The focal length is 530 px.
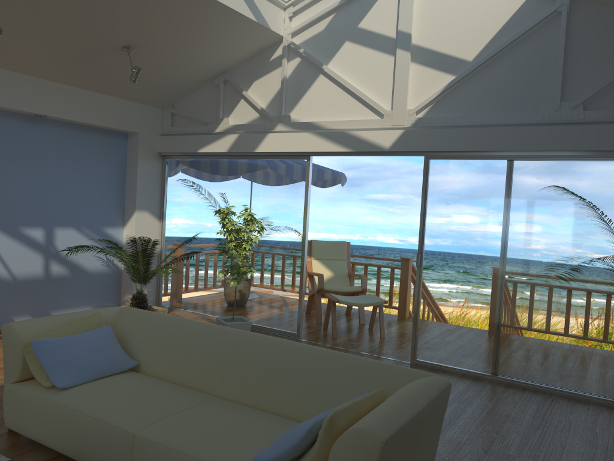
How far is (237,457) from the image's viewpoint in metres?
2.25

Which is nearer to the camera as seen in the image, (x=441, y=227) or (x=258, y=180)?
(x=441, y=227)

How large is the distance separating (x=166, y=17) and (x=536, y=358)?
4.45 metres

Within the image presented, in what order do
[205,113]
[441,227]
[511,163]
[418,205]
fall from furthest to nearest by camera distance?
[418,205]
[205,113]
[441,227]
[511,163]

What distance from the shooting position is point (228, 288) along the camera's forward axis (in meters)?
6.27

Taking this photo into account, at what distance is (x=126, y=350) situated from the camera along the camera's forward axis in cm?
343

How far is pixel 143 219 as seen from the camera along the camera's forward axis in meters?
6.60

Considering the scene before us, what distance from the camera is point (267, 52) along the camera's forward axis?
5928 millimetres

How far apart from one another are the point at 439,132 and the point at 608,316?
2.05 m

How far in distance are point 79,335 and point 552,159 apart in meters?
3.80

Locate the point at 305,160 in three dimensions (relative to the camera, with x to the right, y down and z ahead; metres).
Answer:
(-0.02, -0.75, 5.71)

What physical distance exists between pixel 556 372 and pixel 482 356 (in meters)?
0.60

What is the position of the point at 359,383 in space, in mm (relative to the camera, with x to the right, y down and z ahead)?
(260, 757, 2639)

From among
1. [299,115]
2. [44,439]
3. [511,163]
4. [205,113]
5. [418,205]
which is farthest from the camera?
[418,205]

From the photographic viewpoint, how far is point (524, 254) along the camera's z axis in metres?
4.52

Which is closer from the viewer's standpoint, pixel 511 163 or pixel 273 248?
pixel 511 163

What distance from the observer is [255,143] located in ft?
19.4

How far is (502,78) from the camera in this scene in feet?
15.2

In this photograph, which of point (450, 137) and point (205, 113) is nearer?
point (450, 137)

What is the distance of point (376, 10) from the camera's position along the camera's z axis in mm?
5240

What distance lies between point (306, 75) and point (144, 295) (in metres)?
2.91

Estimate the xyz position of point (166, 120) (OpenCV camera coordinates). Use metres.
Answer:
(-1.76, -1.37, 6.68)

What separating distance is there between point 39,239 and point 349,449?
191 inches
